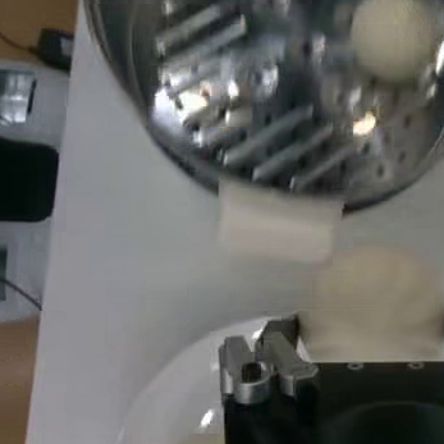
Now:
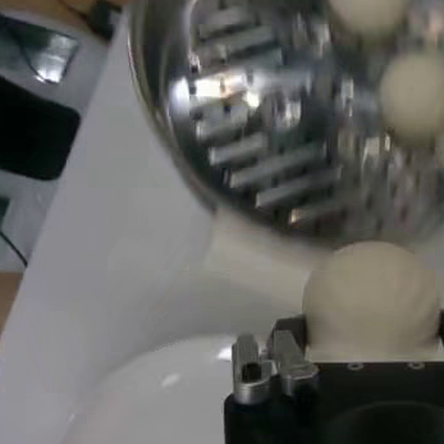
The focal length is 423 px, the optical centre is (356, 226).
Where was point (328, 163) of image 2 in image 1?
[316, 122]
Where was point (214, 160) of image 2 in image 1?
[204, 141]
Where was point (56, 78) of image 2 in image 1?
[23, 118]
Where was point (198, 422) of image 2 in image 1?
hidden
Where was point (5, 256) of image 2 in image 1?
[16, 303]
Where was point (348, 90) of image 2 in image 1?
[320, 44]
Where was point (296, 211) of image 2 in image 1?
[295, 176]
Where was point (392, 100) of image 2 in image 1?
[365, 46]
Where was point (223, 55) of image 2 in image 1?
[187, 36]
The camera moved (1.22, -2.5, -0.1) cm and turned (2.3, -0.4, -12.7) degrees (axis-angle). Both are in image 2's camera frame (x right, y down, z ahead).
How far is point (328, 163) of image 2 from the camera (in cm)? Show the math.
Same point in image 1: (316, 122)
Lens distortion: small
Corrected for the turn = (316, 122) rotated by (-2.3, 0.4, 12.7) degrees = (341, 134)
Parallax in y = 134 - 163 = -29 px
Pixels from centre = 134 - 226 = -92 px
Depth = (focal length * move down - pixels from centre * move ahead) / parallax = (423 * (-2.5) - (-92) * (-0.1)) / (-29) = (-1057.5 - 9.2) / (-29) = -1066.7 / (-29) = 36.8 cm
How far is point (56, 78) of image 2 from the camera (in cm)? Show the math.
Same point in image 1: (23, 118)
Lens distortion: too large to triangulate
Depth ~ 96.2 cm
